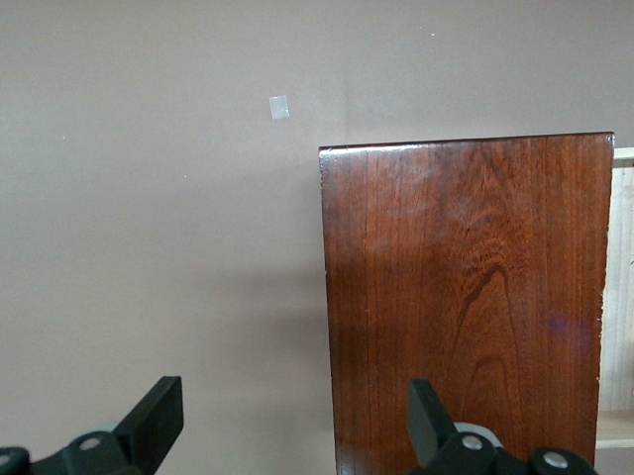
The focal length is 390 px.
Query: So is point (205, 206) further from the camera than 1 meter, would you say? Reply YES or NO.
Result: NO
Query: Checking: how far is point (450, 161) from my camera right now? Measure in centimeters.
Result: Close to 33.4 centimeters.
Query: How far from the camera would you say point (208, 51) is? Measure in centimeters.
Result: Estimated at 52.0 centimeters.
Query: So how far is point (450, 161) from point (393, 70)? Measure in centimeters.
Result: 24.7 centimeters or so.
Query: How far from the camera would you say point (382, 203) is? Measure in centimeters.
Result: Point (382, 203) sits about 34.1 centimeters away.
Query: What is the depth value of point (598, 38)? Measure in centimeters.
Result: It's about 50.4 centimeters away.
